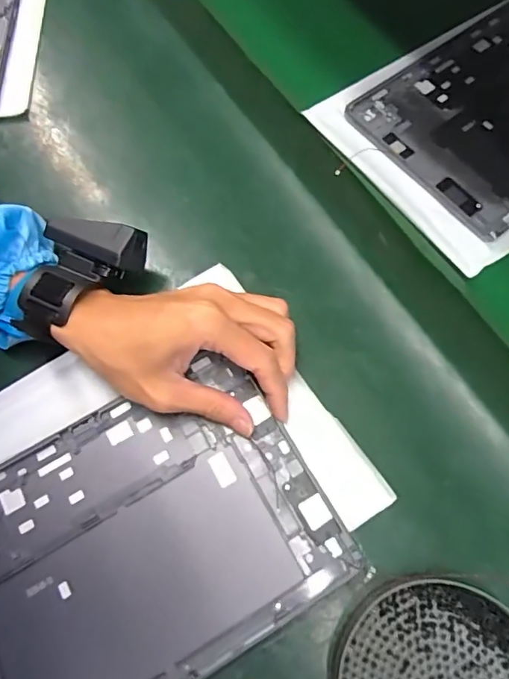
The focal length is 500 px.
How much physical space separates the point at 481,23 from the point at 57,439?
0.520 metres

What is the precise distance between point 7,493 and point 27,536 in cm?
3.1

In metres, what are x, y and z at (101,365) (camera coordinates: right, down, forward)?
(-0.096, 0.015, 0.309)

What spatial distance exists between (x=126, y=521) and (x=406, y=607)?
0.173 m

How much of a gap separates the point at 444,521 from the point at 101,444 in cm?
22.4

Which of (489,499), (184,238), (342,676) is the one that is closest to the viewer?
(342,676)

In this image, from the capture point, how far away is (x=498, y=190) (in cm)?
39.6

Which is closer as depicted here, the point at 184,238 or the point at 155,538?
the point at 155,538

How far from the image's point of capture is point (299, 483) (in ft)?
1.064

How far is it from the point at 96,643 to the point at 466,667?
20.8 cm

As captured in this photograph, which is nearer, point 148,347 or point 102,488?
point 148,347

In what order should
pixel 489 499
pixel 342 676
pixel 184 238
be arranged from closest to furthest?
pixel 342 676
pixel 489 499
pixel 184 238

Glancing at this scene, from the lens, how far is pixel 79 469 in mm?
330

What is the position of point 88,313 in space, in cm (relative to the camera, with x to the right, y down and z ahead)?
(-10.6, -1.8, 31.2)

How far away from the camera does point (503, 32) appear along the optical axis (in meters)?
0.460

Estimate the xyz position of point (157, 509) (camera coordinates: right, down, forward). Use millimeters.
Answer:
(-62, 107, 323)

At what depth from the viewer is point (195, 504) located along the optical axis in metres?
0.324

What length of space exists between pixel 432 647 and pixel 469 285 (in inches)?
9.03

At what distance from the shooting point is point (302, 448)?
332mm

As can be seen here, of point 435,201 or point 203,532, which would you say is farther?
point 435,201

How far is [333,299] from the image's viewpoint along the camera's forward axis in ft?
1.196

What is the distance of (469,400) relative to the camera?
34.1 centimetres

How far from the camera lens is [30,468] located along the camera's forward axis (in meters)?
0.330
